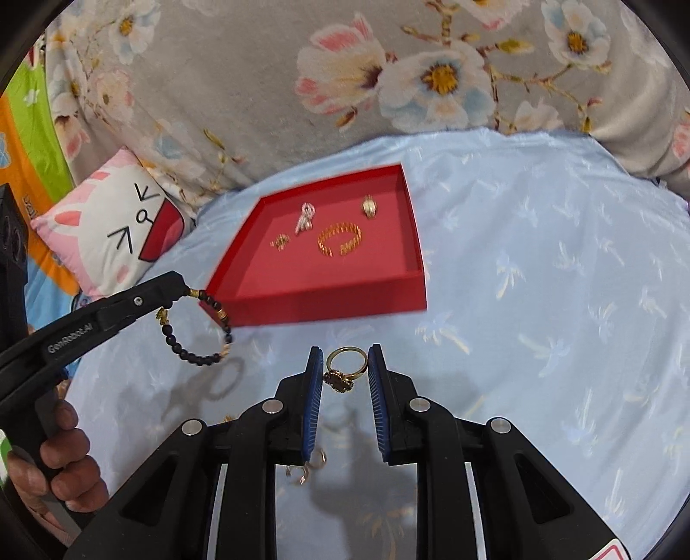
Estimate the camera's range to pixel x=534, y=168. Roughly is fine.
~30 cm
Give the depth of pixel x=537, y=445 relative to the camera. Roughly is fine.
~13 cm
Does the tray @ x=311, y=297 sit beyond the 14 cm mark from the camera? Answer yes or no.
yes
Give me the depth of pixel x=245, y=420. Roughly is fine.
~7 cm
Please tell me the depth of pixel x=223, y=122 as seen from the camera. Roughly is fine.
~43 cm
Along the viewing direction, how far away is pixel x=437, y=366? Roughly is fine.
~20 cm
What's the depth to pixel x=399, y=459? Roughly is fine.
~6 cm
